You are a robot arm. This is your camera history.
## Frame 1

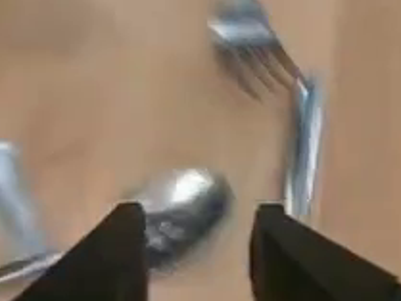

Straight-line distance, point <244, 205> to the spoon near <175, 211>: 1.1 inches.
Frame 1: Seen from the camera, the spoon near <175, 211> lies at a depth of 9.6 inches.
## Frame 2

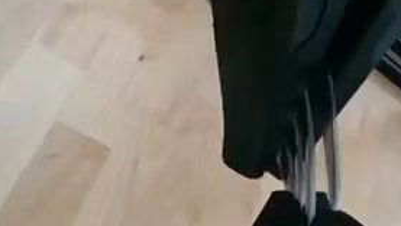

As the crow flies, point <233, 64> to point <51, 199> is 10.6 inches.
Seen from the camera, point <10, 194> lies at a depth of 13.4 inches.
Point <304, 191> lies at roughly 4.0 inches from the camera.
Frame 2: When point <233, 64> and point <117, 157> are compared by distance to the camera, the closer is point <233, 64>.
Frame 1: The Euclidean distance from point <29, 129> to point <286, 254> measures 6.9 inches.
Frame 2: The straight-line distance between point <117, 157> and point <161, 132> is 1.8 inches.
